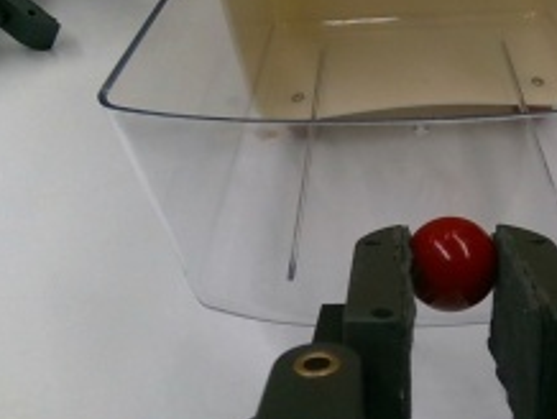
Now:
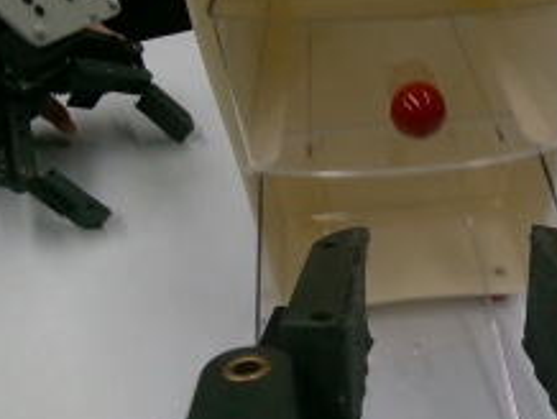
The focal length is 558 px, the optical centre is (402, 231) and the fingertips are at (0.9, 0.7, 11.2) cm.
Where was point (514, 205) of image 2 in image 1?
[556, 19]
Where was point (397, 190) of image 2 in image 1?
out of view
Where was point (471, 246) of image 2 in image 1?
[501, 56]
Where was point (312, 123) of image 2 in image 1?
out of view
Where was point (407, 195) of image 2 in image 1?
[423, 5]
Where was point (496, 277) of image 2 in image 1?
[534, 86]
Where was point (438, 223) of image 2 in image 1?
[460, 33]
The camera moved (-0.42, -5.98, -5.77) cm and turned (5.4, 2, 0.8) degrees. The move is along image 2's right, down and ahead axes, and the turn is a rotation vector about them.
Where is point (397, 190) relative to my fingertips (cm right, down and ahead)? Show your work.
In image 1: out of view, so can't triangulate
Depth by eye ≈ 32.7 cm
Right of the camera = (x − centre x) × depth ÷ focal length = (397 − 402) × 32.7 ÷ 558 = -0.3 cm
Down from the camera = (y − centre y) × depth ÷ focal length = (190 − 231) × 32.7 ÷ 558 = -2.4 cm
From the fingertips = (right, down, depth) − fingertips = (-0.3, -2.4, 32.7) − (0.9, 0.7, 11.2) = (-1.2, -3.1, 21.5) cm
Would the fingertips close on that exact spot? no
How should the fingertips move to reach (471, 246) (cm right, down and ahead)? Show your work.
In image 1: (501, 56)
Lens distortion: small
Corrected for the turn = (501, 56) rotated by (-5.4, -2, -0.8) degrees = (477, 112)
Shift in y = 112 − 246 = -134 px
Pixels from centre = 112 − 231 = -119 px
Depth = (focal length × move down − pixels from centre × move ahead) ÷ shift = (558 × (-5.98) − (-119) × (-5.77)) ÷ (-134) = (-3336.84 − 686.63) ÷ (-134) = -4023.47 ÷ (-134) = 30.0 cm
Right of the camera = (x − centre x) × depth ÷ focal length = (471 − 402) × 30.0 ÷ 558 = 3.7 cm
Down from the camera = (y − centre y) × depth ÷ focal length = (246 − 231) × 30.0 ÷ 558 = 0.8 cm
From the fingertips = (right, down, depth) − fingertips = (3.7, 0.8, 30.0) − (0.9, 0.7, 11.2) = (2.8, 0.1, 18.8) cm
Would the fingertips close on that exact spot? no
